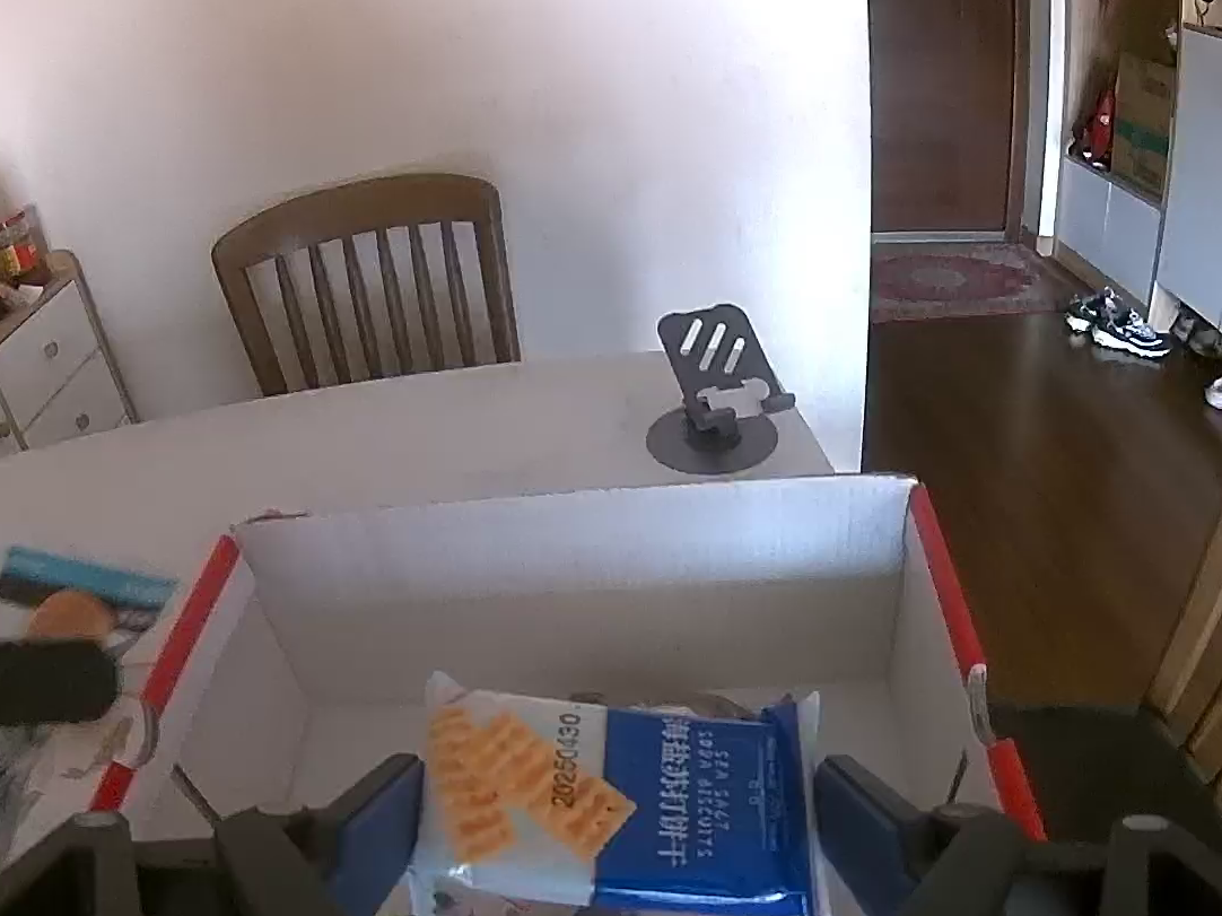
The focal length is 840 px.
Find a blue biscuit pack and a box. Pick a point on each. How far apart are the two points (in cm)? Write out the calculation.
Blue biscuit pack: pixel (546, 797), depth: about 13.0 cm
Box: pixel (1142, 89), depth: about 182.3 cm
Offset across the image: about 212.1 cm
Depth offset = 182.3 - 13.0 = 169.3 cm
Distance = sqrt(offset across the image^2 + depth offset^2) = sqrt(212.1^2 + 169.3^2) = 271.4 cm
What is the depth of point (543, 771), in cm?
13.3
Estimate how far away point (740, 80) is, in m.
1.057
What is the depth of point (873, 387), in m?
2.046
